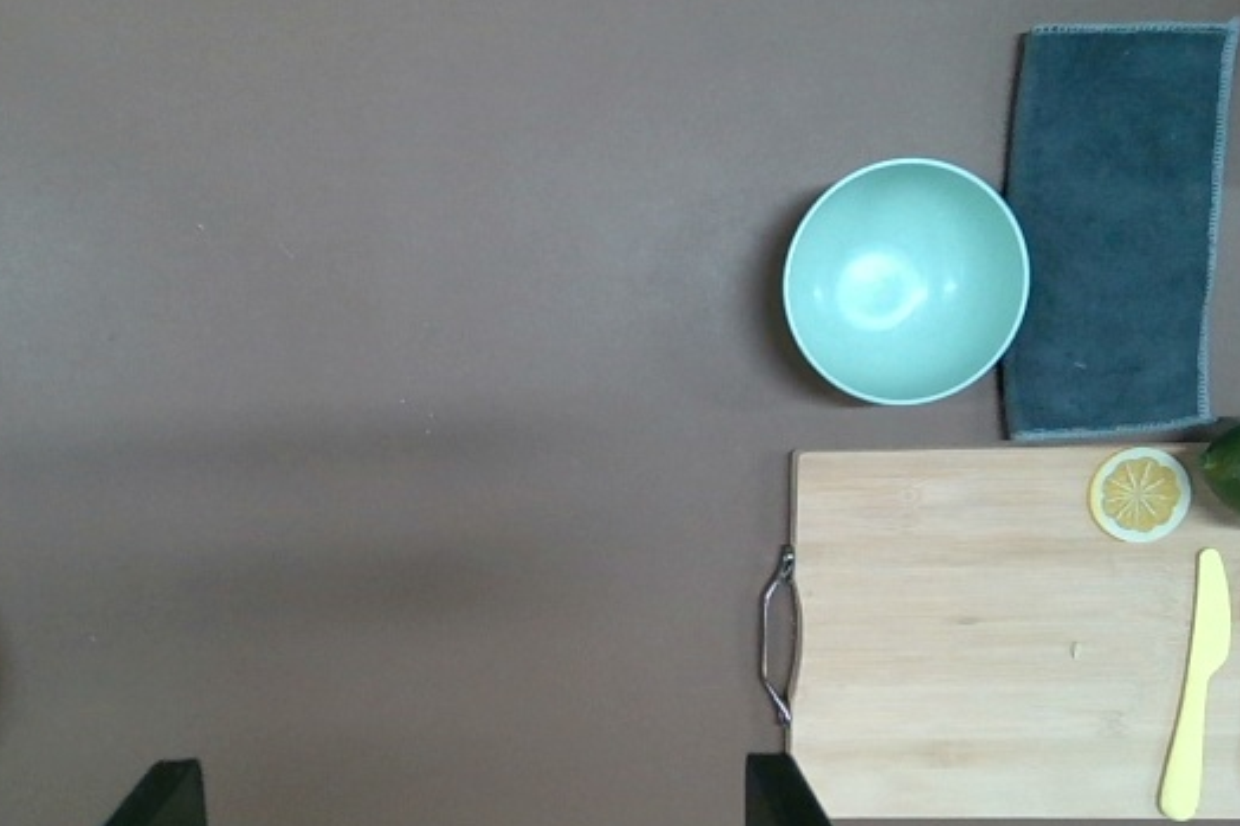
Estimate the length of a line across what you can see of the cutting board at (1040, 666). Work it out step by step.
Real size ≈ 23.6 cm
Opposite edges: (1040, 448), (1040, 815)
Apparent size = 815 - 448 = 367 px
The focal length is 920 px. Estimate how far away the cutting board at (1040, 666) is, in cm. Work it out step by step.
Depth = focal length · real size / apparent size = 920 · 23.6 / 367 = 59.2 cm
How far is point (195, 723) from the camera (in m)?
0.60
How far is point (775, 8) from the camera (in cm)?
53.3
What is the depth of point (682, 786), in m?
0.59
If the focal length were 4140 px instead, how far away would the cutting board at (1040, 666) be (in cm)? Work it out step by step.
Depth = focal length · real size / apparent size = 4140 · 23.6 / 367 = 266.2 cm
